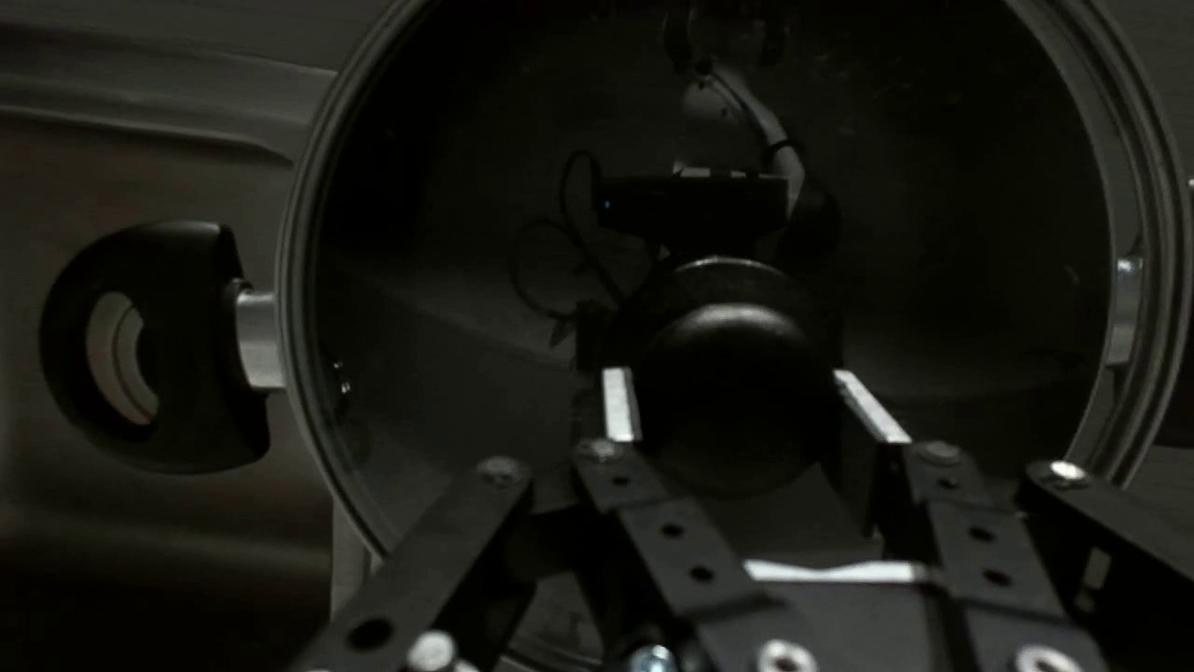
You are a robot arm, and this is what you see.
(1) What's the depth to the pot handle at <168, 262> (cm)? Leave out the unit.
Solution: 20.7
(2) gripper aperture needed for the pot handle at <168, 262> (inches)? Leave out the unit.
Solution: 2.3
